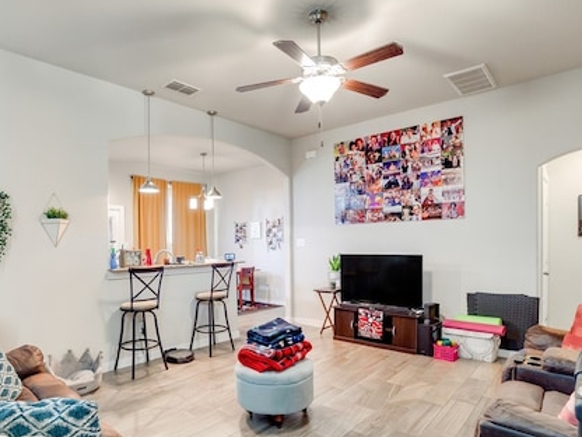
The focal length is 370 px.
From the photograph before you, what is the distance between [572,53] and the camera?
364 centimetres

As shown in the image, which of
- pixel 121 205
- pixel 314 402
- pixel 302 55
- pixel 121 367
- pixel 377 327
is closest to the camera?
pixel 302 55

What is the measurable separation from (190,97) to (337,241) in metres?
2.88

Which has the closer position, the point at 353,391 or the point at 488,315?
the point at 353,391

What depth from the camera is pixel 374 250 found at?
523 cm

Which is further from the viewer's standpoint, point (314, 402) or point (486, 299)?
point (486, 299)

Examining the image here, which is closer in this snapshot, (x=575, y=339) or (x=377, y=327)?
(x=575, y=339)

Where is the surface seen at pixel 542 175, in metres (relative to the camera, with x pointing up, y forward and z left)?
(0.46, 4.36, -2.79)

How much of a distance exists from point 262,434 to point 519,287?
3298 mm

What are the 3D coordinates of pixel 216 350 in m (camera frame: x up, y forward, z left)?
(-1.67, 4.50, 0.96)

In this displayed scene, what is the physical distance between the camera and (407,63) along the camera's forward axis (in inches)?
144

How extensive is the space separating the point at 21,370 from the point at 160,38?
267 centimetres

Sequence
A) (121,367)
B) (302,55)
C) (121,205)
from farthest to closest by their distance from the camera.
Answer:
(121,205)
(121,367)
(302,55)

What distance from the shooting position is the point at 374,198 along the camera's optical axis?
17.2ft

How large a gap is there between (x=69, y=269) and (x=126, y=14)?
2.33 metres

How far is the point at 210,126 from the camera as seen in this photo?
190 inches

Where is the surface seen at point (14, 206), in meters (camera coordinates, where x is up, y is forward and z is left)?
(0.10, 3.12, 2.46)

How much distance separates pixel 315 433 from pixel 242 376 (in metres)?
0.65

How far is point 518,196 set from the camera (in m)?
4.28

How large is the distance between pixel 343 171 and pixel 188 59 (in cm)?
286

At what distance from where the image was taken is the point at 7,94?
3.11 m

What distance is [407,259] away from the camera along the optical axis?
4617 mm

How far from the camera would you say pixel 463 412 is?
2.88 meters
